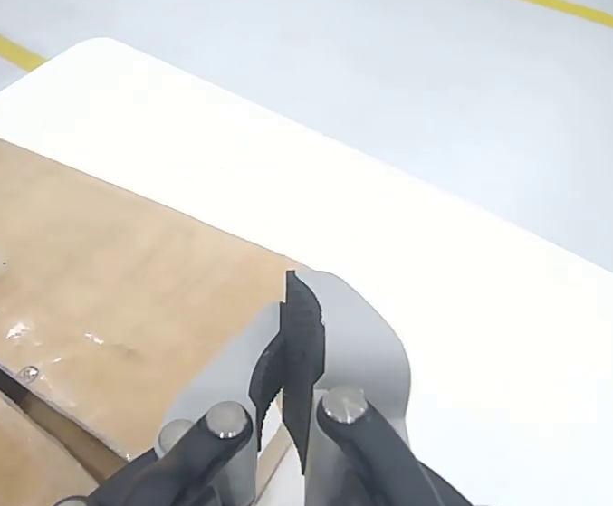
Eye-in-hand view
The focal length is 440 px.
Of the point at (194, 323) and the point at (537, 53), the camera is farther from the point at (537, 53).
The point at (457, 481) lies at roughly 293 mm from the camera.
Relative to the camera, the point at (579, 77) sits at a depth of 1530 mm.
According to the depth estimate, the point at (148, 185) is 501 mm from the camera.
